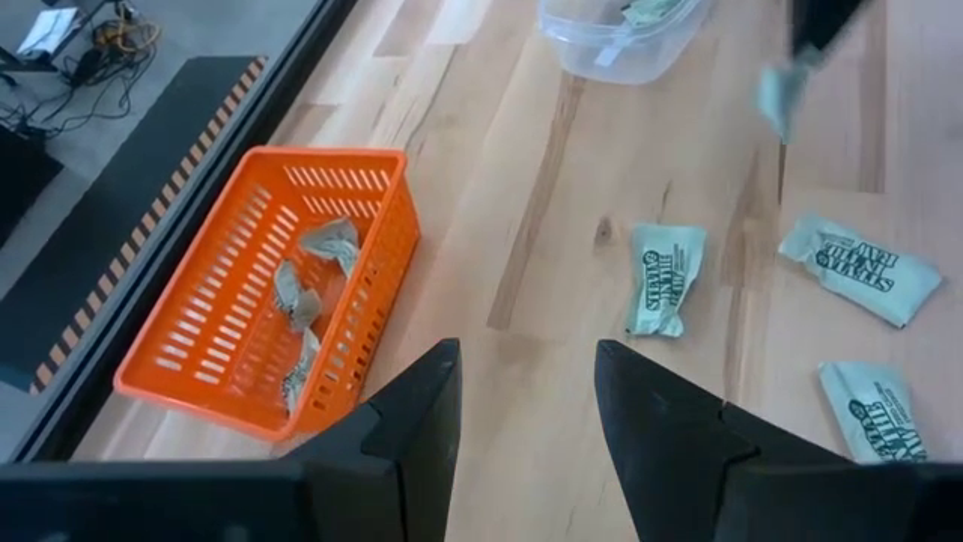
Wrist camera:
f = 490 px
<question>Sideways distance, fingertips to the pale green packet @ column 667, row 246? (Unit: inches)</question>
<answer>For the pale green packet @ column 667, row 246: 3.2 inches right.</answer>
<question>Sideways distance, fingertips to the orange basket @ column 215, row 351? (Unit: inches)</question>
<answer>For the orange basket @ column 215, row 351: 6.5 inches left.</answer>
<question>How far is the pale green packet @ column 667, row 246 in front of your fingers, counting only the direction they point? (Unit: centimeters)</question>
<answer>Approximately 14.0 centimeters.</answer>
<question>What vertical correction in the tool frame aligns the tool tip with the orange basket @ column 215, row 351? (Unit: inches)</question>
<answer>For the arm to point straight at the orange basket @ column 215, row 351, its up/down shift in the gripper's frame is 3.1 inches down.</answer>
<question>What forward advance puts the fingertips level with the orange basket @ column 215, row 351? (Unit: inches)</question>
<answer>5.8 inches along the approach axis.</answer>
